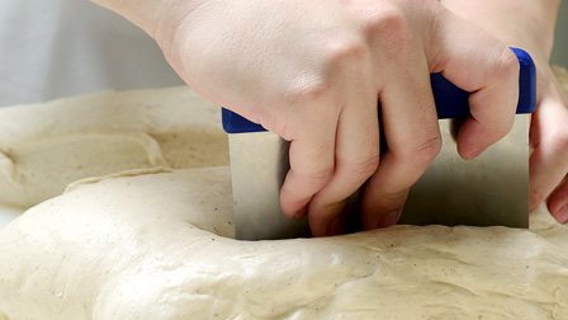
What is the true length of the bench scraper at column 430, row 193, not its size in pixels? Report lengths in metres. In real life, the bench scraper at column 430, row 193 is about 0.147 metres long.
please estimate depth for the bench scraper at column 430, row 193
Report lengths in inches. The bench scraper at column 430, row 193 lies at roughly 27.3 inches from the camera.
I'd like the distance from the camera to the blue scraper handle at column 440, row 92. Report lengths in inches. The depth of the blue scraper handle at column 440, row 92 is 25.4 inches.
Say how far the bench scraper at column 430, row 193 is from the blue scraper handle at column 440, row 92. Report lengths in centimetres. The estimated distance from the blue scraper handle at column 440, row 92 to the bench scraper at column 430, row 193 is 6.9 centimetres.
